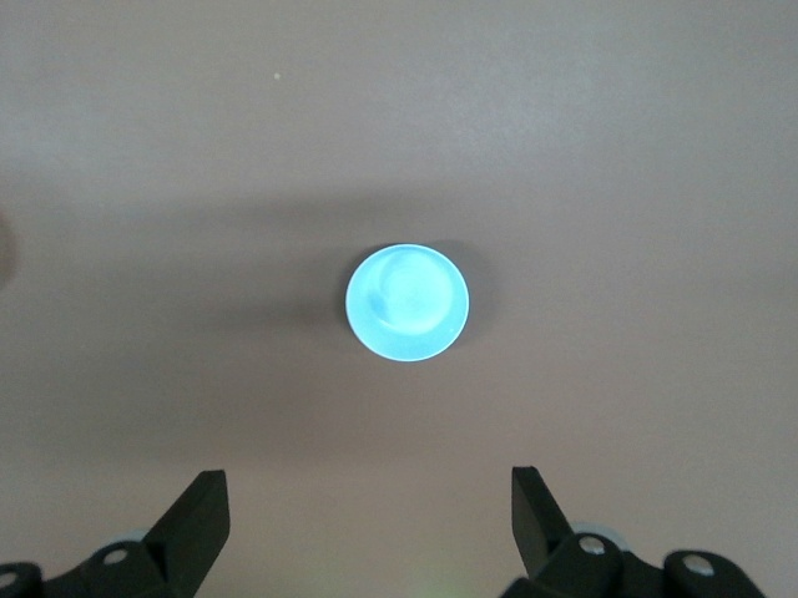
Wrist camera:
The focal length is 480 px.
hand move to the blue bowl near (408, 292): Right by 0.020 metres, then up by 0.029 metres, then forward by 0.348 metres.
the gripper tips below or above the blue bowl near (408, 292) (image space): Below.
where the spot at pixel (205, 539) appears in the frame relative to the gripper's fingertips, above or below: Below.
